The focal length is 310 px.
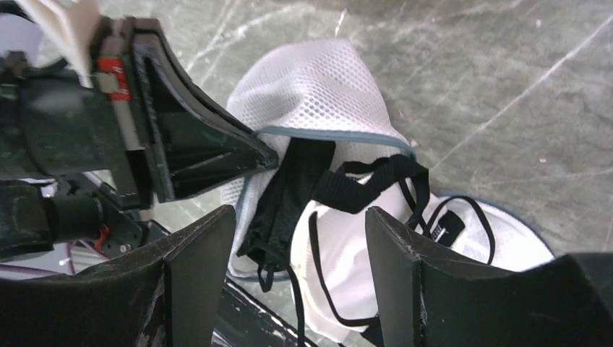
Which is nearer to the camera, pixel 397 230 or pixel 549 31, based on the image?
pixel 397 230

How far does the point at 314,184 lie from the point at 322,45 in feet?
0.347

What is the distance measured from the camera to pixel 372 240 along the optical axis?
130 millimetres

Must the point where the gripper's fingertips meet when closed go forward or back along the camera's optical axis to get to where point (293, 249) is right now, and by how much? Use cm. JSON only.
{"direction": "forward", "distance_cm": 5.0}

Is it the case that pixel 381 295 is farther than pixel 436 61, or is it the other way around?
pixel 436 61

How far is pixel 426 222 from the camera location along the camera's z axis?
0.268 metres

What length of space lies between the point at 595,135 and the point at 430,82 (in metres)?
0.126

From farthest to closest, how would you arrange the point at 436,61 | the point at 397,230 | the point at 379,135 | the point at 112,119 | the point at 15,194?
the point at 15,194 > the point at 436,61 > the point at 379,135 > the point at 112,119 > the point at 397,230

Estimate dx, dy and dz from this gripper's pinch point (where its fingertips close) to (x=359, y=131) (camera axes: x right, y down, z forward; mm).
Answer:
(36, -45, 49)

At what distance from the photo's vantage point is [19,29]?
0.503 metres

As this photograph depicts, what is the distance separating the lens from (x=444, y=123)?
0.272m

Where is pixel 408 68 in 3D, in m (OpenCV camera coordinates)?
(0.087, -0.094, 0.284)

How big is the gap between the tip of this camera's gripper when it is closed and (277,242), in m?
0.080

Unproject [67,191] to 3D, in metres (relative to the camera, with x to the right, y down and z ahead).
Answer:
(-0.367, 0.029, 0.465)

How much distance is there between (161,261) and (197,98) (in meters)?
0.136

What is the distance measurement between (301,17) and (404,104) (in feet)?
0.475

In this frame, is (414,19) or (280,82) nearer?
(280,82)

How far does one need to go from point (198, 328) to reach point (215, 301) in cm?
1.7

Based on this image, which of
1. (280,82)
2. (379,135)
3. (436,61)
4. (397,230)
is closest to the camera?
(397,230)

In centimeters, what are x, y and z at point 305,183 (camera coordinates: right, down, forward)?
(-0.5, 0.8, 22.8)

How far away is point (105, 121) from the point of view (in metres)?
0.146

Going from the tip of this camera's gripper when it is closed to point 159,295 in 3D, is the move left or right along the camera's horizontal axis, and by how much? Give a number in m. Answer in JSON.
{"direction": "left", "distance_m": 0.032}

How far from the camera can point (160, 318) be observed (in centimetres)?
7.7

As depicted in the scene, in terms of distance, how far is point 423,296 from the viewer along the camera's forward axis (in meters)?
0.072

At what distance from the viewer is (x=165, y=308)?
0.259 ft

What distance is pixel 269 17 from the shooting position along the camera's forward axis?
1.123 ft

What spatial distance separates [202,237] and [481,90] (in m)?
0.252
